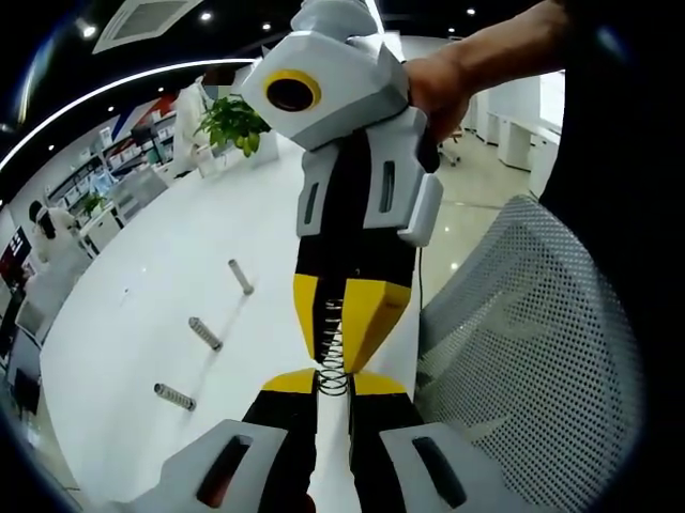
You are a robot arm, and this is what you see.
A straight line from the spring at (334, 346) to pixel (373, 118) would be 12 cm long.
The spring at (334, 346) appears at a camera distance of 12 cm.
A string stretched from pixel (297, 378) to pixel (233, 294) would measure 25 cm.
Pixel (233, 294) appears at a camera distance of 31 cm.
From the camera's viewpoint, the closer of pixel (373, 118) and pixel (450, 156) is pixel (373, 118).
